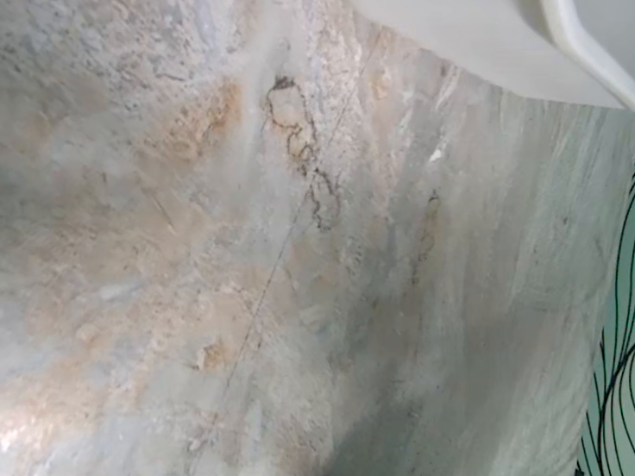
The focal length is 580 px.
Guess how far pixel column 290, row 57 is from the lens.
0.162 meters.

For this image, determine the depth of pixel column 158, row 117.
0.126 meters.

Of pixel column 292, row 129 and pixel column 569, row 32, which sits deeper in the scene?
Pixel column 292, row 129.

